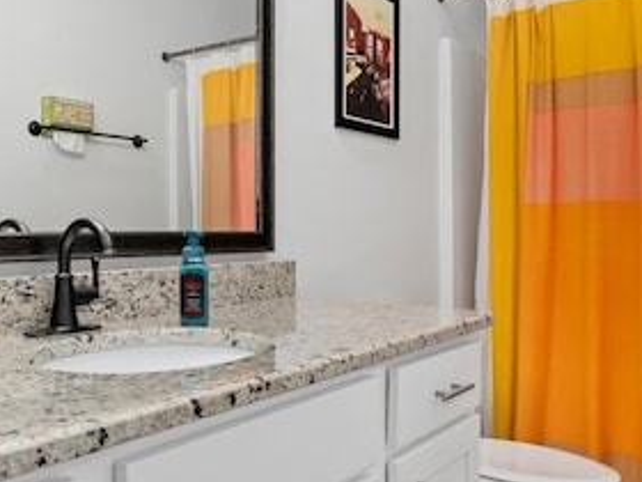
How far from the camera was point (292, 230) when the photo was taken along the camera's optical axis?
1879 mm

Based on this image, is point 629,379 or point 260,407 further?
point 629,379

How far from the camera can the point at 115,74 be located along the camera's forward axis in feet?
4.55

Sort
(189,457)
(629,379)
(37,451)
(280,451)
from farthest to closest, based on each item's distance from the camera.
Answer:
1. (629,379)
2. (280,451)
3. (189,457)
4. (37,451)

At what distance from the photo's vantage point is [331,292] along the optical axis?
6.67ft

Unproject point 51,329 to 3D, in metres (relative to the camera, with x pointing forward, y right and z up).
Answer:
(1.14, -0.46, -0.15)

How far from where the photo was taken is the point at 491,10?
2676 mm

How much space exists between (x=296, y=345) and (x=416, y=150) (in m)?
1.53

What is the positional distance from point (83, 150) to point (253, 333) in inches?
19.5

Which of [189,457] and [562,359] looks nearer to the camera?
[189,457]

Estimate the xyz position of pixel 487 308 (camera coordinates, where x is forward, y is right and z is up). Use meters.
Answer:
(2.70, 0.59, -0.24)

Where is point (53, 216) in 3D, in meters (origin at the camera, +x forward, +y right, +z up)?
(1.26, -0.51, 0.05)

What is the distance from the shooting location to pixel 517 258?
2.65 metres

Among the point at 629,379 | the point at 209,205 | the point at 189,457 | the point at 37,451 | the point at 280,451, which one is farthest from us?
the point at 629,379

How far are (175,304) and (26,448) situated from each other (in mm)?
881

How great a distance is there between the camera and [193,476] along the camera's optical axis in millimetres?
793

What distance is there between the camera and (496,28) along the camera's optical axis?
105 inches

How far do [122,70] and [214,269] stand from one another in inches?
19.4

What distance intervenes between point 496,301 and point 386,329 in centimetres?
146

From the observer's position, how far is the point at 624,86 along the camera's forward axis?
2.45 m

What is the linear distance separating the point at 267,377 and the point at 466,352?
2.49 feet

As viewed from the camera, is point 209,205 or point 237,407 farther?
point 209,205

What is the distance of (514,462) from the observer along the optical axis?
2.15 meters
